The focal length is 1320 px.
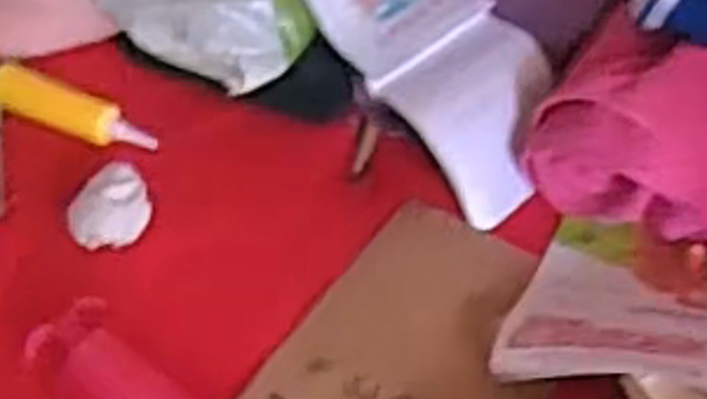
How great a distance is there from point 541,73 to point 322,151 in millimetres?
185

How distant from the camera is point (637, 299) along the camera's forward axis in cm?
94.2

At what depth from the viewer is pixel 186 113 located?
3.517 ft

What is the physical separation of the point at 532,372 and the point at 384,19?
0.31 metres

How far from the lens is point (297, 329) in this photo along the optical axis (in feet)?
3.12

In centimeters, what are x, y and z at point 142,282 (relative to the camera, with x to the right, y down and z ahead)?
(-15.6, 6.2, 98.7)

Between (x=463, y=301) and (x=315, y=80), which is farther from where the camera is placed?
(x=315, y=80)

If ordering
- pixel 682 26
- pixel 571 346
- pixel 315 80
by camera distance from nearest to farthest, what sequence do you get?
pixel 571 346
pixel 682 26
pixel 315 80

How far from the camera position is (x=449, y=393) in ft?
2.94

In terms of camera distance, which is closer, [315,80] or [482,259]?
[482,259]

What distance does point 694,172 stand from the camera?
0.96m

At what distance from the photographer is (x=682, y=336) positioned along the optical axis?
2.887 feet

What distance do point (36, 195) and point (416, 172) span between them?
29.4cm

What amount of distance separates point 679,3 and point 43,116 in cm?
50.4

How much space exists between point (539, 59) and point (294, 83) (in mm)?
201

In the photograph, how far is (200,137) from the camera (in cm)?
106.3

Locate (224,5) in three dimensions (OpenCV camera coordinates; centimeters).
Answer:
(-9.8, -14.7, 100.7)

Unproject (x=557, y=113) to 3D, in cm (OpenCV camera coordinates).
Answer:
(15.6, -6.5, 99.9)

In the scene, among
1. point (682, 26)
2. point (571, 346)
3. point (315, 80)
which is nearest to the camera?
point (571, 346)

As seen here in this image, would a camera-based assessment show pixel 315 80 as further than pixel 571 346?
Yes

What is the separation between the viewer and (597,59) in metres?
0.99

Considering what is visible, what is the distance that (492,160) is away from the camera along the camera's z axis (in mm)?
1019

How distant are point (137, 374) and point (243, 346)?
0.07 m
